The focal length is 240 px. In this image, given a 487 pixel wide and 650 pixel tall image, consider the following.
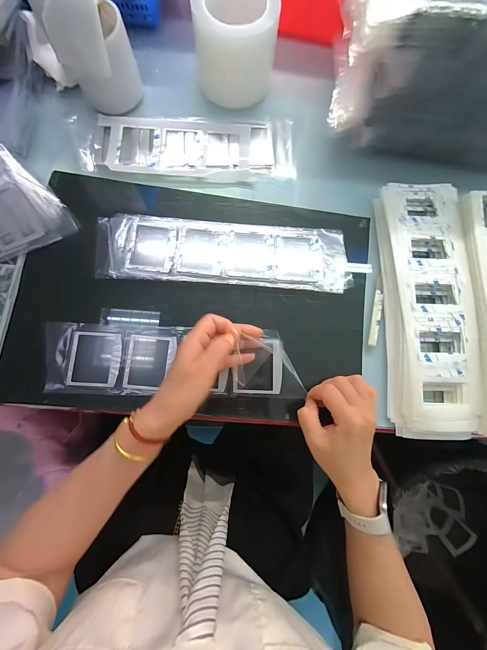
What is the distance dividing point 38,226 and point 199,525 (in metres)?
0.452

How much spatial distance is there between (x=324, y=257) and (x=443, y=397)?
0.783 ft

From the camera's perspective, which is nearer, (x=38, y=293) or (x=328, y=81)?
(x=38, y=293)

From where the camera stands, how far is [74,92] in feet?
1.264

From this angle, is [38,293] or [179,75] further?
[179,75]

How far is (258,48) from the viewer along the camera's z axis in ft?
1.105

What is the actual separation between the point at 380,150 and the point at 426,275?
23.8cm

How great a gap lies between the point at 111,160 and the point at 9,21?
20.6 cm

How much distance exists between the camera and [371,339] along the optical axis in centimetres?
32.2

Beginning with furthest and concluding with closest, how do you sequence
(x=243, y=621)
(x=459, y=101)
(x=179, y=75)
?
(x=179, y=75) → (x=459, y=101) → (x=243, y=621)

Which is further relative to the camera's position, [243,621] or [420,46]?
[420,46]

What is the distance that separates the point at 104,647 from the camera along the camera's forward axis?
17.6cm

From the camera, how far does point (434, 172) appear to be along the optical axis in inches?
16.20

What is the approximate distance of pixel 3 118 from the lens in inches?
13.09

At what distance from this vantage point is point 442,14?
8.97 inches

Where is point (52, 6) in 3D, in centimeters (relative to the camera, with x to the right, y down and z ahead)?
(-21.6, -35.9, 27.6)

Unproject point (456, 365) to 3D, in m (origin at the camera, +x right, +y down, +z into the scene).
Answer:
(0.262, 0.050, 0.300)

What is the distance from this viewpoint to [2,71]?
0.361m

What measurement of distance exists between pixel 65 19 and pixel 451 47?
0.433 metres

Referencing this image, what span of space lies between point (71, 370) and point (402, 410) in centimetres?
41.3

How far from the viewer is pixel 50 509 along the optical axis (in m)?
0.226

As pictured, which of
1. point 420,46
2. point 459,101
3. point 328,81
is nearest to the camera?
point 420,46

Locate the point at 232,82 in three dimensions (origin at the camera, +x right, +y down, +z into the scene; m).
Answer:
(-0.017, -0.365, 0.367)
